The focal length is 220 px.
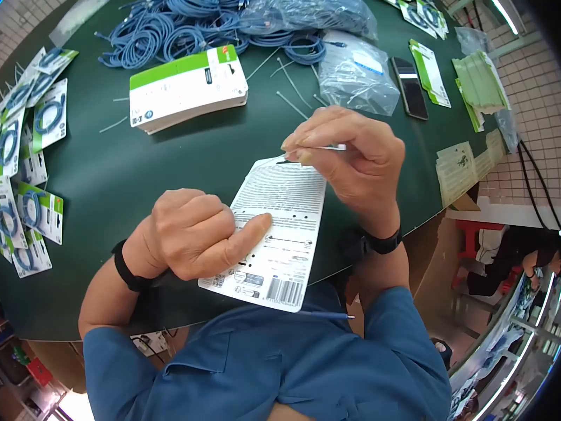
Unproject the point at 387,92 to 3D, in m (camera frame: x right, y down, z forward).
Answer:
(0.196, -0.206, 0.306)

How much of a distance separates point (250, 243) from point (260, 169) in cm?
11.5

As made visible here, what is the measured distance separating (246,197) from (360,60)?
333mm

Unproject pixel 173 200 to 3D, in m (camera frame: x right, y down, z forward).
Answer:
(-0.094, -0.009, 0.173)

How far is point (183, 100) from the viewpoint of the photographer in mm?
259

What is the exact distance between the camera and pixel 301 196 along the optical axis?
0.687 ft

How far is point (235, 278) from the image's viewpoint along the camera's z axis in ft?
0.563

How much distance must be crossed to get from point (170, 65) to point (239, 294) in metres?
0.340

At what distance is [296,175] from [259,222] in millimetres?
78

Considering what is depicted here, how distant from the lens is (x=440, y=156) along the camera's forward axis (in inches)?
15.86

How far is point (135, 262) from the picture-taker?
20.4 cm

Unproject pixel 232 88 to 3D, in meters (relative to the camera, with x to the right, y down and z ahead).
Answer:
(-0.066, -0.176, 0.271)

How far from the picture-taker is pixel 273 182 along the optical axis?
0.232 m

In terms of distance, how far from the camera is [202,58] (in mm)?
261

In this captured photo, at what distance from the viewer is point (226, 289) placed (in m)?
0.169

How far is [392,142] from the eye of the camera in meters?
0.147
